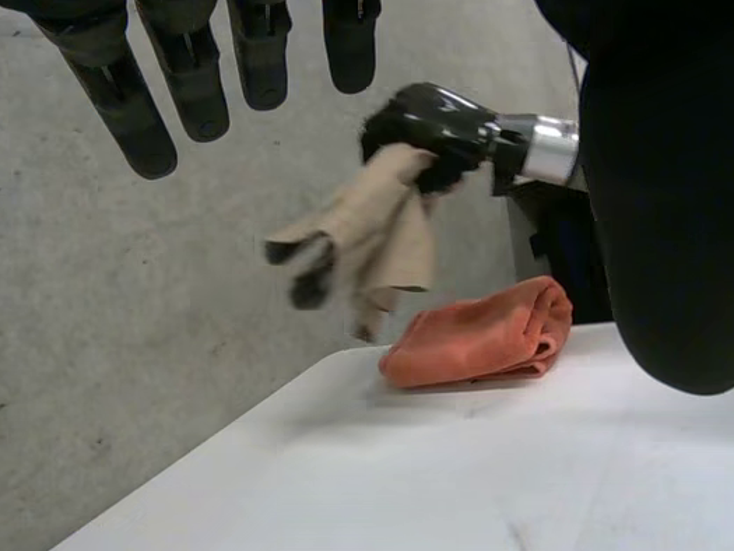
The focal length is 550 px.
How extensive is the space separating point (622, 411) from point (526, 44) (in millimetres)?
1838

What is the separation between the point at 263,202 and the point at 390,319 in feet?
1.277

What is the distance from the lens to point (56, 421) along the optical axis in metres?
0.623

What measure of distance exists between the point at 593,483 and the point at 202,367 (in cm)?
55.5

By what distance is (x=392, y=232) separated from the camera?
0.541m

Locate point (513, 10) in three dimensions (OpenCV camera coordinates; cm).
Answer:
(52.1, -94.1, 196.8)

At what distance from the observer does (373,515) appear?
0.460 meters

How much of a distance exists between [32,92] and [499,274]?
1265 mm

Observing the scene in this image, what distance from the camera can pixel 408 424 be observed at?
0.606 meters

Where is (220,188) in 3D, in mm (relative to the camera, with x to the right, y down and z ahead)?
(-228, -136, 859)

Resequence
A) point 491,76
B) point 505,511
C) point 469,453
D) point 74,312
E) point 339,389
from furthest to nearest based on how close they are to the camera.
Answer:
point 491,76
point 339,389
point 74,312
point 469,453
point 505,511

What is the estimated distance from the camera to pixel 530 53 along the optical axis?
204.4 centimetres

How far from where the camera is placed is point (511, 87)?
1858mm

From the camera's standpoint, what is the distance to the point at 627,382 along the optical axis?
0.545 meters

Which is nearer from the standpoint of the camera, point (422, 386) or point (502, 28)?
point (422, 386)

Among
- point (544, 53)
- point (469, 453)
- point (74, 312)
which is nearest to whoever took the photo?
point (469, 453)

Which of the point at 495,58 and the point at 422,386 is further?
the point at 495,58

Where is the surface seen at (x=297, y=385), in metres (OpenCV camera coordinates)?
(-0.112, 0.176, 0.874)

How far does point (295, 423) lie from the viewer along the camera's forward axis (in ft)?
2.362

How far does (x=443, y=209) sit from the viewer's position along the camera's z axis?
1.410 meters

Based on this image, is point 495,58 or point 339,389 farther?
point 495,58

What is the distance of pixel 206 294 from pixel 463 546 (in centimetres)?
54.7

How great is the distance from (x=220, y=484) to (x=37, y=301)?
0.297 m
